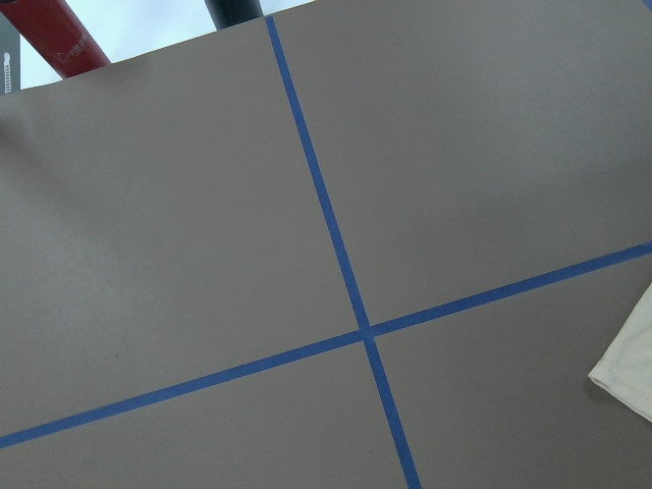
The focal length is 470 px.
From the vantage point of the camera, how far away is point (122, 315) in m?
0.460

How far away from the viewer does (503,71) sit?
0.493 meters

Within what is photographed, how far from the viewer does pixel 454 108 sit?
48.6 centimetres

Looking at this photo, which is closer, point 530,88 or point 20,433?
point 20,433

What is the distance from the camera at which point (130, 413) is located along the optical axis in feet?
1.398

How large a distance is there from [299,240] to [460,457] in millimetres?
234

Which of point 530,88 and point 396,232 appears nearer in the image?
point 396,232

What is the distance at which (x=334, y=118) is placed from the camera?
0.505m

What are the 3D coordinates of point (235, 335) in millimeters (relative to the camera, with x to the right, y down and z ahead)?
(-83, 81, 436)

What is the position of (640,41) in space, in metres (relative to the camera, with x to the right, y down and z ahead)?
(0.320, -0.211, 0.480)

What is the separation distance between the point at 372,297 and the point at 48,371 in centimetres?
31.7

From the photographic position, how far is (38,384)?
44.9 cm

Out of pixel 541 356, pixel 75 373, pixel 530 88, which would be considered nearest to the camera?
pixel 541 356

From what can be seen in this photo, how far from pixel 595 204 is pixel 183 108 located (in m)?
0.437

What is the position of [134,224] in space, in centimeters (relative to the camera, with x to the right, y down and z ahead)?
(-20.0, -2.4, 49.5)

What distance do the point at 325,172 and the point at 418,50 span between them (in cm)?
17.6

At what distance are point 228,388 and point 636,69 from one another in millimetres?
500

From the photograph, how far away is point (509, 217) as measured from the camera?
43.6 cm

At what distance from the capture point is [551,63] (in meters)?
0.487

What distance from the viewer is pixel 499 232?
433 mm

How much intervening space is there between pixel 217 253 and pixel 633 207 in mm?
387

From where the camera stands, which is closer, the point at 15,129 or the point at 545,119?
the point at 545,119

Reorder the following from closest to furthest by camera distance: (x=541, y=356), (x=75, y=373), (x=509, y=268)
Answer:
(x=541, y=356) → (x=509, y=268) → (x=75, y=373)
